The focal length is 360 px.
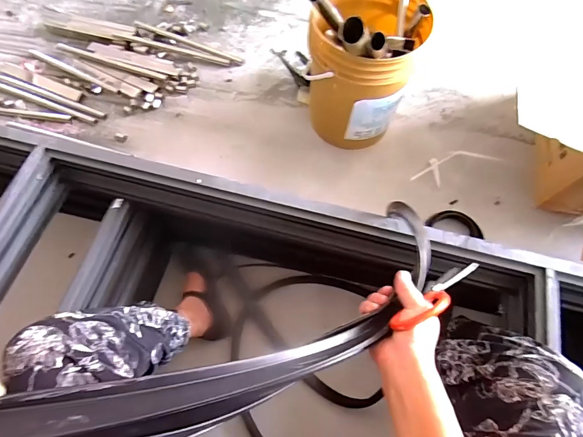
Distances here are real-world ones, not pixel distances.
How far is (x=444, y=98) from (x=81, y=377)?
51.37 inches

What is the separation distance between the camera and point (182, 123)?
1206 millimetres

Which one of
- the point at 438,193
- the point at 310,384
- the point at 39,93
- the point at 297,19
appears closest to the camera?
the point at 310,384

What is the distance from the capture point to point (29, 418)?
9.06 inches

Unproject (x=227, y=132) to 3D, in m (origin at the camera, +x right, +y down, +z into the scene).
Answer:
(-0.212, -0.288, 1.213)

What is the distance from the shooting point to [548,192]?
106.3cm

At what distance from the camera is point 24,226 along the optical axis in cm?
67.7

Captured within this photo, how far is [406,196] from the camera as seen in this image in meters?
1.022

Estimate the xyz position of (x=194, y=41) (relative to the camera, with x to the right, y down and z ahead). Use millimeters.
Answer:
(-361, -662, 1364)

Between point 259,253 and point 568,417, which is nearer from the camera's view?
point 568,417

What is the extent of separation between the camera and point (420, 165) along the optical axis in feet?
3.696

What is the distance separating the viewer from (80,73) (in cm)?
126.3

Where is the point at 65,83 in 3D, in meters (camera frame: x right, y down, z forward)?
(-0.765, -0.456, 1.244)

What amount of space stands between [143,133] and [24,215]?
0.586 metres

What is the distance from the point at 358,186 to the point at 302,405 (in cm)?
60.6

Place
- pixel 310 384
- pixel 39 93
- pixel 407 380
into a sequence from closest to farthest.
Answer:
pixel 407 380, pixel 310 384, pixel 39 93

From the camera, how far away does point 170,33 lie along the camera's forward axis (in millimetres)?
1365

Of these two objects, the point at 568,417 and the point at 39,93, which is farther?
the point at 39,93

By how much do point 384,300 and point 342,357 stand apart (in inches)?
3.91

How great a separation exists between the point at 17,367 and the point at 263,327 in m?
0.598

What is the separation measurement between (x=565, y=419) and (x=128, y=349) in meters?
0.558

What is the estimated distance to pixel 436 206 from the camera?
106.2 cm

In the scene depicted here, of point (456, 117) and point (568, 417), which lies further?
point (456, 117)
